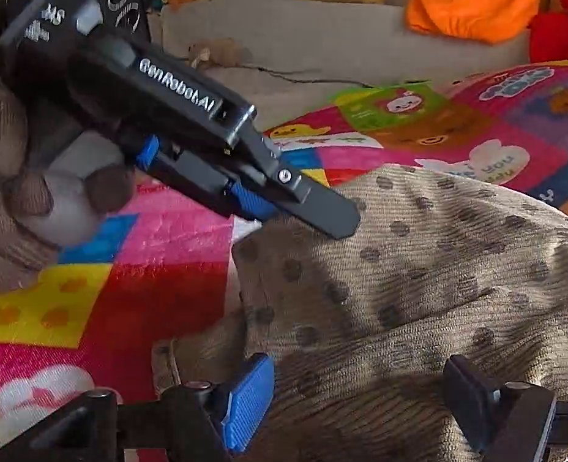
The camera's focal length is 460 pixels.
[request] How far back from the lens is the spot at (68, 26)?
A: 224 millimeters B: 160 millimeters
[reply] B
[request] Of the spot at (163, 10) and the spot at (186, 246), is the latter farther from the camera?
A: No B: Yes
[reply] A
[request] I'm trying to figure out how much farther back the spot at (67, 114) is than the spot at (57, 441). Any idea?
A: 103 millimeters B: 156 millimeters
[reply] A
[request] Kindly provide the distance between the spot at (16, 272) and the spot at (67, 114).
A: 130 millimeters B: 73 millimeters
[reply] B
[request] how about the spot at (16, 272), is it farther than 100 millimeters from the camera
A: No B: Yes
[reply] B
